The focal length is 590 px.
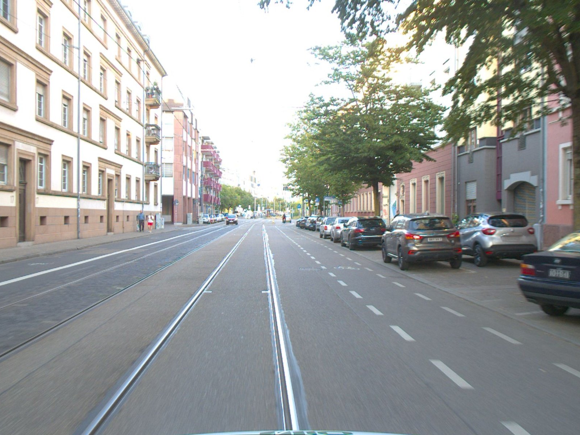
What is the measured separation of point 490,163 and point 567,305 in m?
20.1

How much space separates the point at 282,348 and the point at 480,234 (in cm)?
1236

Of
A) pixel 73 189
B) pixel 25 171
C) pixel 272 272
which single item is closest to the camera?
pixel 272 272

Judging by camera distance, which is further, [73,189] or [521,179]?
[73,189]

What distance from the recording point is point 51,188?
28.3m

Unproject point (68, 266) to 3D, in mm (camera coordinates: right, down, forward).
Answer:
(-6560, 1380, 17178)

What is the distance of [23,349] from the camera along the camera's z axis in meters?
6.61

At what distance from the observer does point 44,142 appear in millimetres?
27258

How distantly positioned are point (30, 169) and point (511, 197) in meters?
21.5

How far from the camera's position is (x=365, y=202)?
203 feet

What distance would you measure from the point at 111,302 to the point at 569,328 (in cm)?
728

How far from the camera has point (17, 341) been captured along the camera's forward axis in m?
7.04

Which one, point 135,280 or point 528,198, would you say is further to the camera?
point 528,198

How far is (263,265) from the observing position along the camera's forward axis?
17549mm

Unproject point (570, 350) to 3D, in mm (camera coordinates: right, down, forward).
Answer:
(3399, 1535, 7195)

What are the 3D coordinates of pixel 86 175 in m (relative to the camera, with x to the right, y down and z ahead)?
(-12.26, -2.43, 34.86)

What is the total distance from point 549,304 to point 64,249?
66.4 ft

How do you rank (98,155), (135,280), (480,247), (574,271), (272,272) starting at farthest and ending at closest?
(98,155) > (480,247) > (272,272) > (135,280) > (574,271)

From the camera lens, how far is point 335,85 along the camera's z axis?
31851mm

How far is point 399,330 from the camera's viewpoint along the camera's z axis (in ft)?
26.7

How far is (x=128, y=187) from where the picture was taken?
4570cm

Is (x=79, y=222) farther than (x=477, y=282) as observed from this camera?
Yes

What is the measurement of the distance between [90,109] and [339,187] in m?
18.7
